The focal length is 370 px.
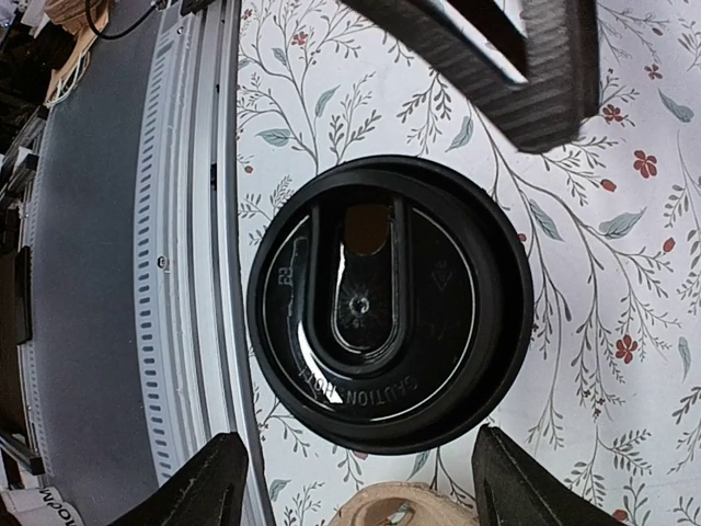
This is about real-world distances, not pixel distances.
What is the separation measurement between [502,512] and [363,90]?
249mm

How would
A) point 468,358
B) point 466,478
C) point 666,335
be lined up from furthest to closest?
point 466,478 > point 666,335 > point 468,358

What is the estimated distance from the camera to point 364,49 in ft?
0.808

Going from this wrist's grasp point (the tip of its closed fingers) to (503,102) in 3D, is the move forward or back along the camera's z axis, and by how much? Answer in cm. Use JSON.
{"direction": "back", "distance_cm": 2.6}

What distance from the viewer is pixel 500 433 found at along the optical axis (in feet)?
0.273

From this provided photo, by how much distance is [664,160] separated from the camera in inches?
6.23

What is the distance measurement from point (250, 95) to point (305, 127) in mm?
72

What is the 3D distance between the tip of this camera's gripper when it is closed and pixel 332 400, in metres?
0.016

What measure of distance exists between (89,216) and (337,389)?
1.418 feet

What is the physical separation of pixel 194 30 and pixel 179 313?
12.29 inches

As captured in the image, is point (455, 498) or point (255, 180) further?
point (255, 180)

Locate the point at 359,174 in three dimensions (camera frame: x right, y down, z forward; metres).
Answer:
(0.002, -0.023, 0.099)

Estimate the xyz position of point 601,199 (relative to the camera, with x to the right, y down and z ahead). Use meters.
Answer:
(0.139, -0.034, 0.174)

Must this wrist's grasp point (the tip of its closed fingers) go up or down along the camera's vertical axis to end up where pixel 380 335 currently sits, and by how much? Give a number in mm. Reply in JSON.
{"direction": "up", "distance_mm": 34}

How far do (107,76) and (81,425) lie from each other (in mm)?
481

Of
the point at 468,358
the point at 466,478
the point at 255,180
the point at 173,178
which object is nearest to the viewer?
the point at 468,358

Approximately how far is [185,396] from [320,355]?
234 millimetres

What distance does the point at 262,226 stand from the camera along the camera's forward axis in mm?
261

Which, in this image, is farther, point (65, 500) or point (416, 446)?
point (65, 500)

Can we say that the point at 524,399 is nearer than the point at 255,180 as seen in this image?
Yes

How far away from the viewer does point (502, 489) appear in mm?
72

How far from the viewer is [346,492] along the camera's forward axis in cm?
21.1

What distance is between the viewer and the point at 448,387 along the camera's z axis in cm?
8.5

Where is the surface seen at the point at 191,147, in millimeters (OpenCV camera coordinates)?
(-145, -102, 306)

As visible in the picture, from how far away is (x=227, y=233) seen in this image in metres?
0.274

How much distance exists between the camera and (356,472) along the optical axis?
211 millimetres

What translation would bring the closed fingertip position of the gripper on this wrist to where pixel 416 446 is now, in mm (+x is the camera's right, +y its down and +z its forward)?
(16, -2, -2)
